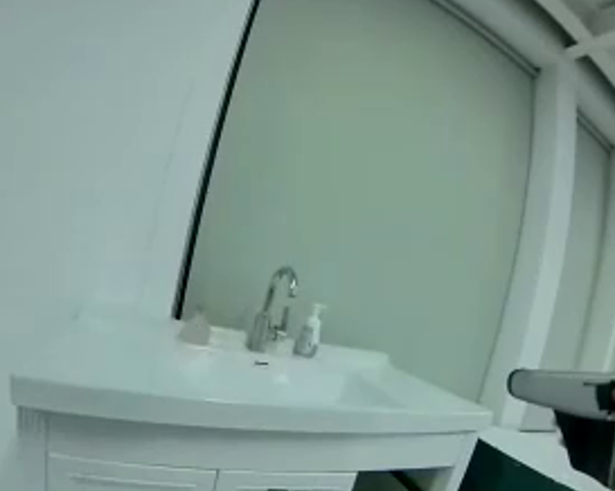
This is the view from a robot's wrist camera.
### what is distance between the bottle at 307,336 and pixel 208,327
about 0.30 metres

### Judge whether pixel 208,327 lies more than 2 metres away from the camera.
no

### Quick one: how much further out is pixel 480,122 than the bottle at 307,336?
about 0.63 metres

